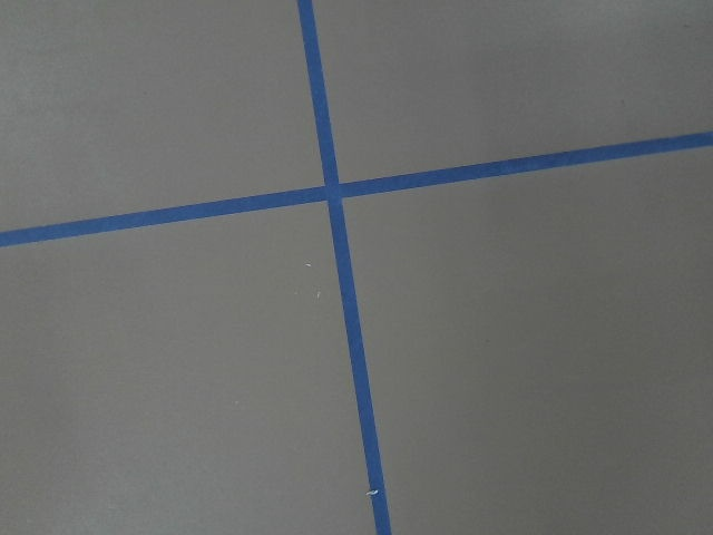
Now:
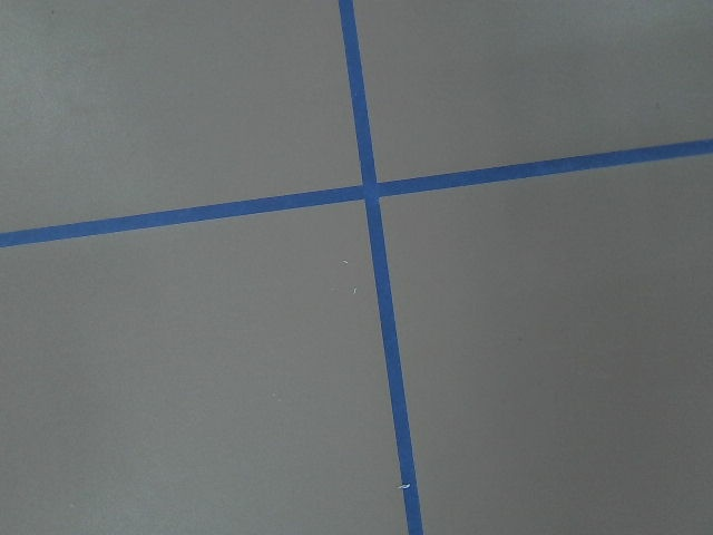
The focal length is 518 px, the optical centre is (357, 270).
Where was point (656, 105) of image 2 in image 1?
[620, 102]
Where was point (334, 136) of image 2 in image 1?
[295, 136]
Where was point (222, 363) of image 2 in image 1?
[182, 372]
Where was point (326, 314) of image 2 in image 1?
[290, 319]
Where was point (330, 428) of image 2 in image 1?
[295, 435]
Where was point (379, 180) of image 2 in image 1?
[341, 180]
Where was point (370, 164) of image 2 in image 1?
[332, 164]
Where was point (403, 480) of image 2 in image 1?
[371, 486]
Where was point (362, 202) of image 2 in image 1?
[325, 203]
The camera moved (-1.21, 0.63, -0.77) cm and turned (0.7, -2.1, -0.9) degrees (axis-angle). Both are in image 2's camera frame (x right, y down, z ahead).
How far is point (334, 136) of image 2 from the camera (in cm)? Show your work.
Same point in image 1: (295, 136)
Lens distortion: small
Without the rotation = (295, 136) rotated by (-0.7, 2.1, 0.9) degrees = (316, 142)
Parallax in x = 316 - 334 = -18 px
Pixels from centre = 316 - 357 = -41 px
Depth = (focal length * move right - pixels from centre * move ahead) / parallax = (518 * (-1.21) - (-41) * (-0.77)) / (-18) = (-626.78 - 31.57) / (-18) = -658.35 / (-18) = 36.6 cm
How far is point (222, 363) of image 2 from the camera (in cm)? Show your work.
Same point in image 1: (182, 372)
Lens distortion: small
Without the rotation = (182, 372) rotated by (-0.7, 2.1, 0.9) degrees = (201, 375)
Parallax in x = 201 - 222 = -21 px
Pixels from centre = 201 - 357 = -156 px
Depth = (focal length * move right - pixels from centre * move ahead) / parallax = (518 * (-1.21) - (-156) * (-0.77)) / (-21) = (-626.78 - 120.12) / (-21) = -746.9 / (-21) = 35.6 cm
